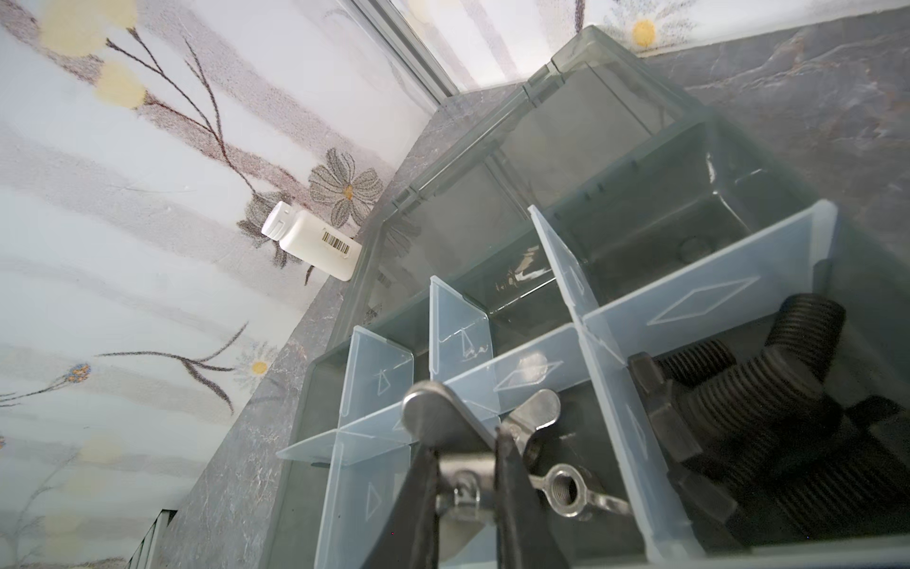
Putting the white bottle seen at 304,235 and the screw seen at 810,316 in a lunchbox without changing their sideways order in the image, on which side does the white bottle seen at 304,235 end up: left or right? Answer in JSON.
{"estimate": "left"}

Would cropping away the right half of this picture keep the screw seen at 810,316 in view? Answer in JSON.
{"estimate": "no"}

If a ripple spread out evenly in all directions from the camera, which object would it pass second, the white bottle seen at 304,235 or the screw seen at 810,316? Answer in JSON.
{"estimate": "the white bottle"}

